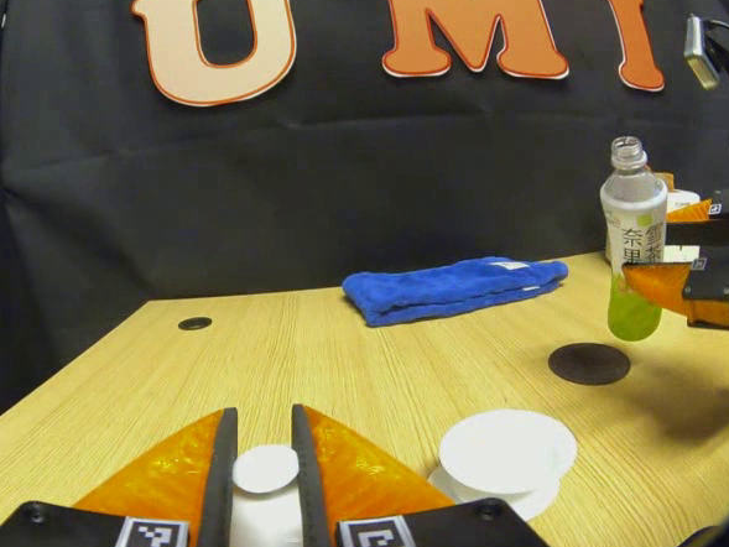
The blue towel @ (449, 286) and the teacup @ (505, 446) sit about 17 in from each other.
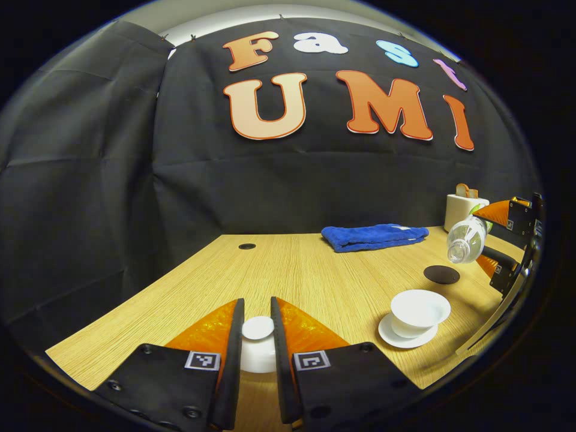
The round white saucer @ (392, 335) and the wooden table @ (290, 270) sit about 12 in from each other.
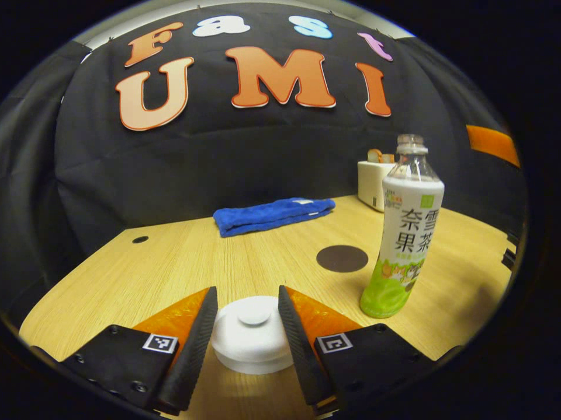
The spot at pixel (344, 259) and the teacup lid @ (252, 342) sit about 11 in from each other.
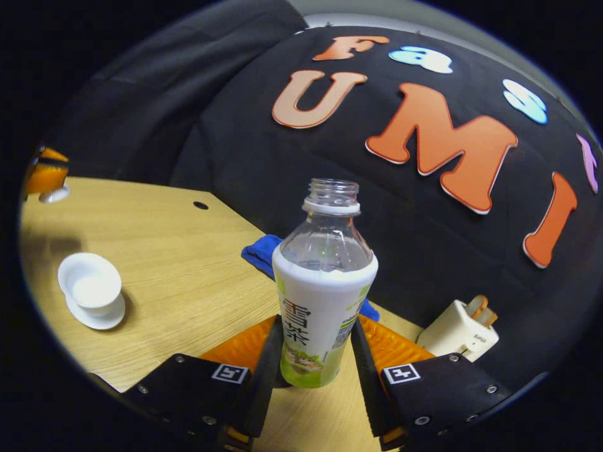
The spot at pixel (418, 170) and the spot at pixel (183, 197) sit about 27 in from each other.
